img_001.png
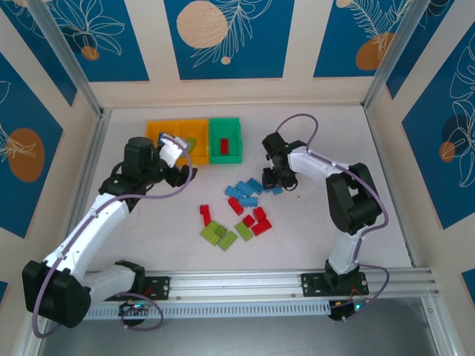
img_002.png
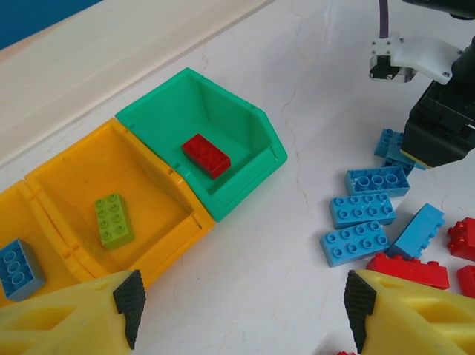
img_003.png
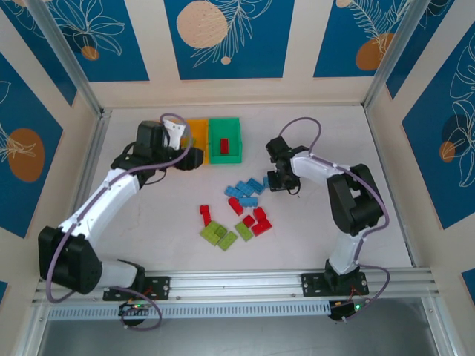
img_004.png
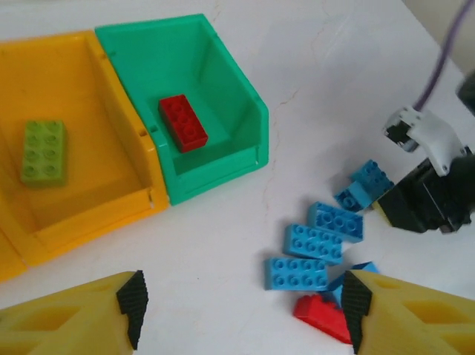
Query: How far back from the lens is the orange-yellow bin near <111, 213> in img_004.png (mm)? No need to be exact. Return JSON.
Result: {"value_mm": 250}
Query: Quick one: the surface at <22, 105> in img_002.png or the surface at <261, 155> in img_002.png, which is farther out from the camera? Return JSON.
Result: {"value": "surface at <22, 105> in img_002.png"}
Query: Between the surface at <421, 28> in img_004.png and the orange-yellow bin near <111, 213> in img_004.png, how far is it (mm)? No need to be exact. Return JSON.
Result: {"value_mm": 711}
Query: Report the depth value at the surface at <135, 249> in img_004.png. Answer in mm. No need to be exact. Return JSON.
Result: {"value_mm": 282}
